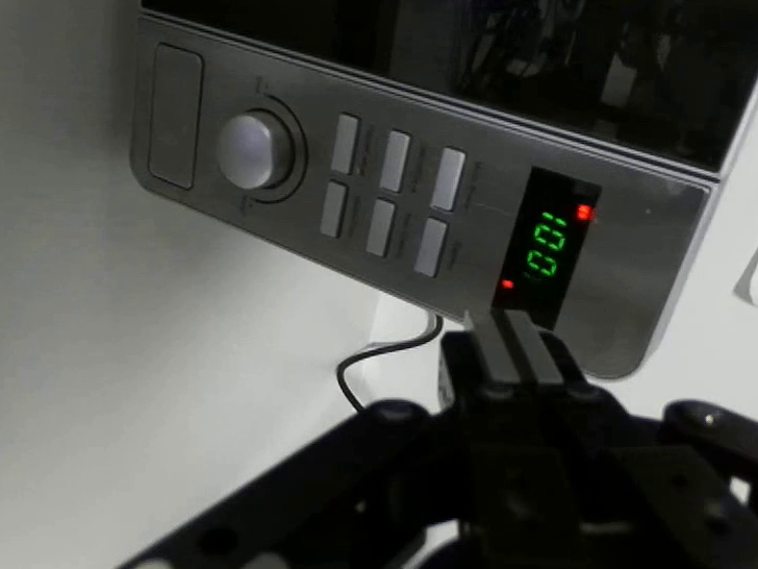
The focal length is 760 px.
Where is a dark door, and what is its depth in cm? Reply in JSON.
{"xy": [475, 13], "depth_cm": 25.6}
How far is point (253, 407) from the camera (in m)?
0.632
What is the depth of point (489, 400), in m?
0.127
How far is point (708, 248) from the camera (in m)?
0.629
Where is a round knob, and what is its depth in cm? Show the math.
Position in the image: (253, 150)
Edge pixels: (245, 112), (263, 190)
Size in the image = sqrt((263 - 245)**2 + (190 - 112)**2) = 80 px
Real size ~ 3.2 cm
Distance from the camera = focal length * real size / size in the image = 760 * 3.2 / 80 = 30.4 cm
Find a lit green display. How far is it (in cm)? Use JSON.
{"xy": [548, 246], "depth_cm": 26.8}
